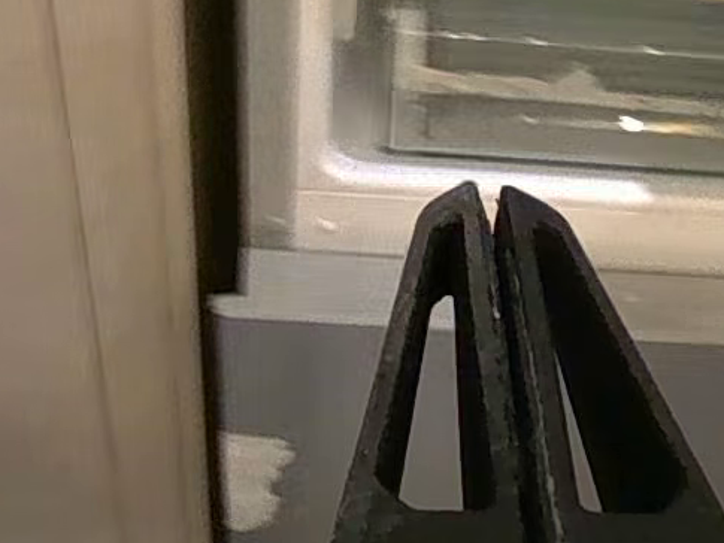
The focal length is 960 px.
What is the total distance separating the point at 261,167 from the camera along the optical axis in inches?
22.05

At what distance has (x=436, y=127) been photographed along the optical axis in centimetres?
56.6

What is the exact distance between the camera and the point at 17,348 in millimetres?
684

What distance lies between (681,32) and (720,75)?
37 millimetres

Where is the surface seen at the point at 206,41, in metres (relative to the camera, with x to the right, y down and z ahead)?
(-0.088, -0.132, 0.553)

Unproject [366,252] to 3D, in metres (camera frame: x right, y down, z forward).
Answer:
(0.003, -0.012, 0.586)

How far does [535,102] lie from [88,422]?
40.7cm

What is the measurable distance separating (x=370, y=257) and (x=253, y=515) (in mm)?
199

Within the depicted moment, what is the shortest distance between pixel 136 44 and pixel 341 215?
0.151 m

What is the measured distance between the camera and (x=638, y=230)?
1.900 ft

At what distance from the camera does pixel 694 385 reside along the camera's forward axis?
56.5cm

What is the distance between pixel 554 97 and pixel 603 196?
68 mm

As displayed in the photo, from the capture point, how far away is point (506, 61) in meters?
0.537

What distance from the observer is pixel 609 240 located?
0.582 metres

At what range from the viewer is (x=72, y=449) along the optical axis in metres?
0.747

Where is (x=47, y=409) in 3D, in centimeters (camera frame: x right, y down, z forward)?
(-23.0, 10.1, 72.2)

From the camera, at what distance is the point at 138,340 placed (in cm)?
67.6

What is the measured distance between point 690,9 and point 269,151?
245 millimetres
